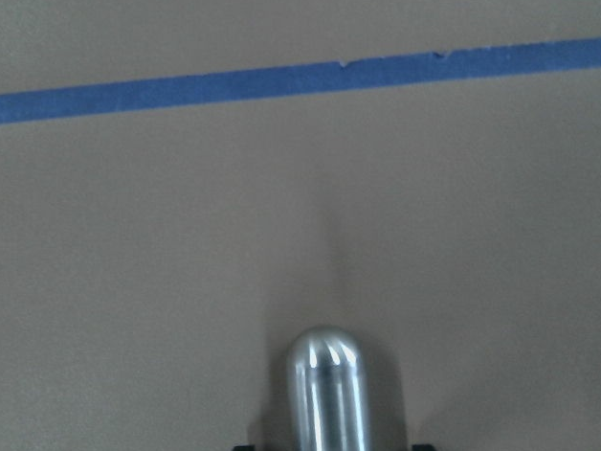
Are the camera and the point at <327, 425> separated by more than 0.11 meters?
Answer: yes
what's the real distance the point at <516, 56> to the point at <245, 231>
Answer: 0.108 meters
In the actual world, the point at <407, 266> is how far from the point at <467, 221>?
Answer: 0.025 meters
Let me know the depth of the point at <516, 56>.
Answer: 0.148 meters
How far off is the point at <327, 425> from the point at <290, 322>?
Answer: 0.035 meters
How far into the scene is the point at <245, 231>, counting from the camera?
Answer: 0.151 meters
distance camera the point at <290, 322>
Answer: 0.153 meters
